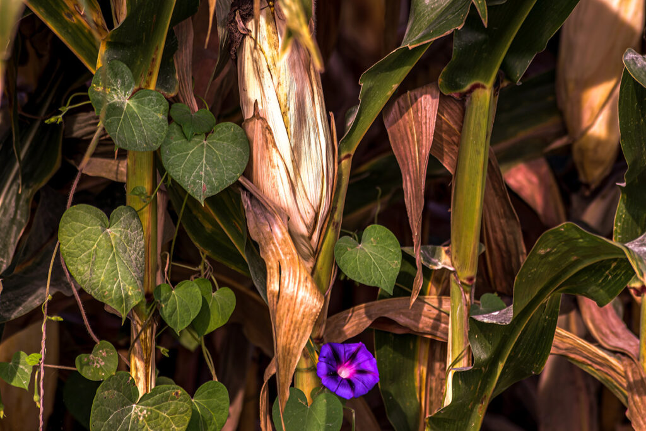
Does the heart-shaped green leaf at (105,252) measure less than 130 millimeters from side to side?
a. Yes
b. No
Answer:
a
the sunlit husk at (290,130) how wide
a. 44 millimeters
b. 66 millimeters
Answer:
b
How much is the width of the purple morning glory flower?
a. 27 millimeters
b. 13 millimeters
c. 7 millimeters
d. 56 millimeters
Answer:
d
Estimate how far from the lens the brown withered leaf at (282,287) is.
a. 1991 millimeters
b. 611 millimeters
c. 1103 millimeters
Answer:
b
